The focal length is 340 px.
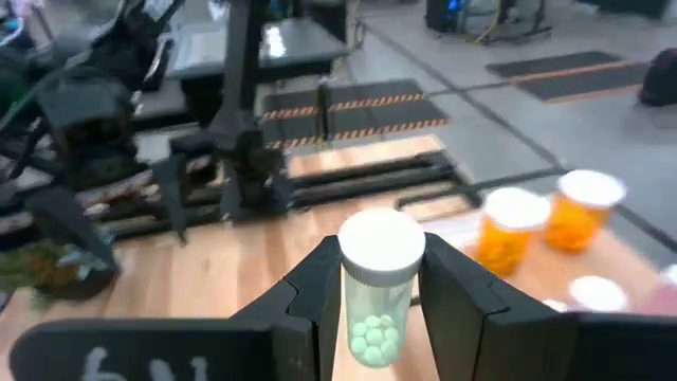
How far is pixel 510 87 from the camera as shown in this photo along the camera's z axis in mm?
3101

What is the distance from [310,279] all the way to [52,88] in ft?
0.958

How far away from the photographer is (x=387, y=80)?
10.907 feet

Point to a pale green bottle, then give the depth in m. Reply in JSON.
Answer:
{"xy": [377, 286], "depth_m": 0.098}

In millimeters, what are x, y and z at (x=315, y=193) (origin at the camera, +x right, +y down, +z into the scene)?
(-50, 2, 615)

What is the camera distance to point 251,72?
49.8 centimetres

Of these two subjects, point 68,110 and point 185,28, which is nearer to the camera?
point 68,110

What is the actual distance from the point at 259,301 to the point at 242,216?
1.717ft

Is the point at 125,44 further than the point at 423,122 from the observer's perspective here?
No

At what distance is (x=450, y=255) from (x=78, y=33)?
39.2 centimetres

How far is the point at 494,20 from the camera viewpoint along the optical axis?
4.208m

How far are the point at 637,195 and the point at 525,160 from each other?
0.600 m

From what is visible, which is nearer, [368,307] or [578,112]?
[368,307]

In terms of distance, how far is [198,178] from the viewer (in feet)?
1.146

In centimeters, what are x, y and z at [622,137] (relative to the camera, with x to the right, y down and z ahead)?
(194.0, -38.2, 235.6)

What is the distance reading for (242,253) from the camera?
1.730 ft

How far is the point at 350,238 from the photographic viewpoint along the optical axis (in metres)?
0.103

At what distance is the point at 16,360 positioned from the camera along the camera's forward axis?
1.35 inches
